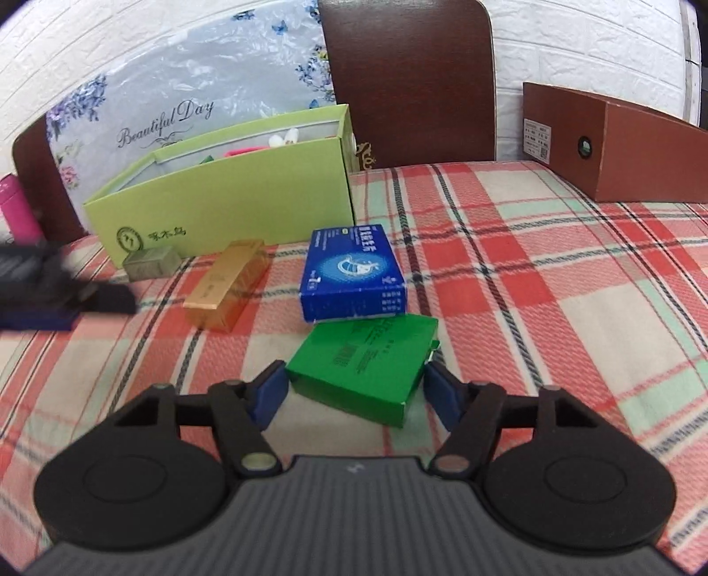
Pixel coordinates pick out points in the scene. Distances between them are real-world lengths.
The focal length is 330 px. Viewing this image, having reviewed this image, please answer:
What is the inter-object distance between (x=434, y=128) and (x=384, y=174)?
0.322ft

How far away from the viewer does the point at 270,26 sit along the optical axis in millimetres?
293

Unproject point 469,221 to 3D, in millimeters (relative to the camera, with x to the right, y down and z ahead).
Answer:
(101, -59, 274)

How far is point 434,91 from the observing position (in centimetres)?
35.0

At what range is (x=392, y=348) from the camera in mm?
140

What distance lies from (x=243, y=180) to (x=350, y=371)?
0.600 ft

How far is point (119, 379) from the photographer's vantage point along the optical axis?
0.585 feet

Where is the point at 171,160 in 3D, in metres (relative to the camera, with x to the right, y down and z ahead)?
(-0.249, -0.172, 0.372)

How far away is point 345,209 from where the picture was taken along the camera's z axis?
260 mm

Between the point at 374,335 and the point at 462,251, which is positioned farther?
the point at 462,251

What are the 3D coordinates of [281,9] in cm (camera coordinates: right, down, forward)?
(-8.8, -33.2, 28.0)

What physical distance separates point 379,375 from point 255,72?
383 mm

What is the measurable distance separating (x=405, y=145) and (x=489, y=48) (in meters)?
0.181

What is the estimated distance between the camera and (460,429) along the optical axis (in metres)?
0.069

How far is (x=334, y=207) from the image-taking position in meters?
0.258

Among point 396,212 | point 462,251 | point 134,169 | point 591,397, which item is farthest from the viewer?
point 134,169

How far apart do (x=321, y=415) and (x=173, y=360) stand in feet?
0.366

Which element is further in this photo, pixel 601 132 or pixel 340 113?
pixel 340 113

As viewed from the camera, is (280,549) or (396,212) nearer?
(280,549)

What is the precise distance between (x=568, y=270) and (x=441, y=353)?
0.127m

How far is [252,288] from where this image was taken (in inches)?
9.26

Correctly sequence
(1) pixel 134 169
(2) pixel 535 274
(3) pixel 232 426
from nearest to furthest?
(3) pixel 232 426, (2) pixel 535 274, (1) pixel 134 169

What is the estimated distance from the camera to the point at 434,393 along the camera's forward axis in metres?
0.117
